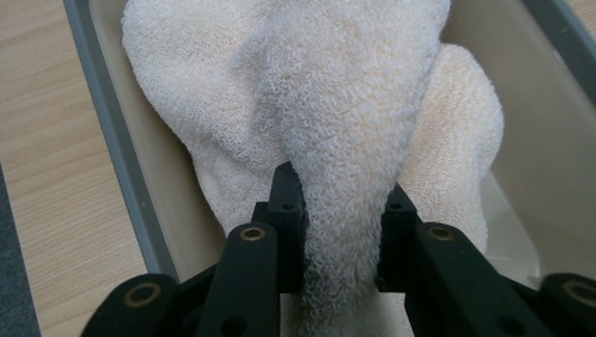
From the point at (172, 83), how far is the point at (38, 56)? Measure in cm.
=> ~19.1 cm
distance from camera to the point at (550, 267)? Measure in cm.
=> ~18.3 cm
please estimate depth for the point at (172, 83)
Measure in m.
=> ~0.113 m
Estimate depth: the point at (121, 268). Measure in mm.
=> ~193 mm
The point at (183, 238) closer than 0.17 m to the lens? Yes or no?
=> yes
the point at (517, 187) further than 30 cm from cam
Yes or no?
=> no
